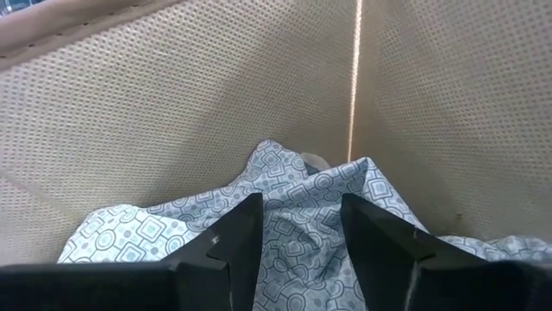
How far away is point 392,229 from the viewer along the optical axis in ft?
0.241

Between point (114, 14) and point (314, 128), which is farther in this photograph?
point (314, 128)

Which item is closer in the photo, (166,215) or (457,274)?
(457,274)

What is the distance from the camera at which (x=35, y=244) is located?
13.3 cm

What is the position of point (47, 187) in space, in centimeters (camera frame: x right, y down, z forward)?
(-9.9, 1.3, 11.9)

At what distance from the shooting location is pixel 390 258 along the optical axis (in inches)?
2.73

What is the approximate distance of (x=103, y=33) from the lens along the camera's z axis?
0.319 ft

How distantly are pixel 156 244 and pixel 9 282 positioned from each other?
0.096 m

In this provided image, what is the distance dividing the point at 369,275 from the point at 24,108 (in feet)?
0.423

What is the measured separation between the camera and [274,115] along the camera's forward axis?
16.3cm

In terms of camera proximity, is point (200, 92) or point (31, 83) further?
point (200, 92)

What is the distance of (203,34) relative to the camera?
0.115m

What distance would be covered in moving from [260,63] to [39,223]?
12.7 cm

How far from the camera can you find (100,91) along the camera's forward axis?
4.21 inches

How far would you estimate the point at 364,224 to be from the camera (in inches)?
3.28

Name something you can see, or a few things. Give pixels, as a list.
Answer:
- patterned white cloth (285, 233)

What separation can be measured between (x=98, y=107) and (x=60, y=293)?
9.3 centimetres

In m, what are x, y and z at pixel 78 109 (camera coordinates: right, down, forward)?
(-0.077, -0.018, 0.107)
